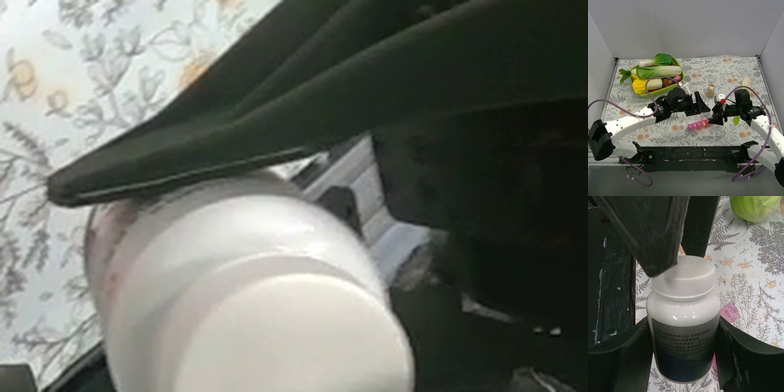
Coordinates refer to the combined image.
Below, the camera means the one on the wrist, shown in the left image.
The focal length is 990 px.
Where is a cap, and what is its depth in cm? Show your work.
Position in the image: (260, 370)
Edges: (159, 382), (411, 382)
Span in the image = 411 - 159 = 252 px
Actual span: about 4.0 cm
Depth = focal length * actual span / span in the image = 990 * 4.0 / 252 = 15.7 cm
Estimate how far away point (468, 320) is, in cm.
21.8
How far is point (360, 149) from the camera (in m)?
0.570
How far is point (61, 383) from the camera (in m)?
0.398
